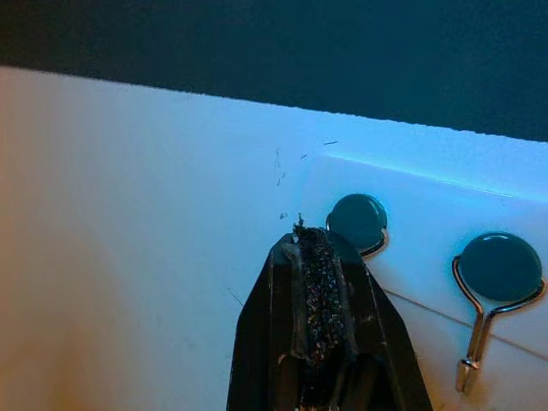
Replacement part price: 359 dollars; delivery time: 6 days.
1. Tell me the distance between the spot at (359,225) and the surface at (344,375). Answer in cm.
5.6 centimeters.
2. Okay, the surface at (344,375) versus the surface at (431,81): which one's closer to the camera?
The surface at (344,375).
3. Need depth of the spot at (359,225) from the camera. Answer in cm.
11.4 centimeters.
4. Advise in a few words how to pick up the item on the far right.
Grip its metal stem gently.
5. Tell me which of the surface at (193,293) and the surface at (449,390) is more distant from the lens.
The surface at (193,293).
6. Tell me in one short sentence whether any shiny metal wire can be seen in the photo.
Yes, shiny metal wire can be seen.
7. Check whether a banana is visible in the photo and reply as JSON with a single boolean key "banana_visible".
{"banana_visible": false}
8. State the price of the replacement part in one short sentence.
The replacement part costs 359 dollars.
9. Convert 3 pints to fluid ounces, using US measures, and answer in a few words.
48 US fluid ounces
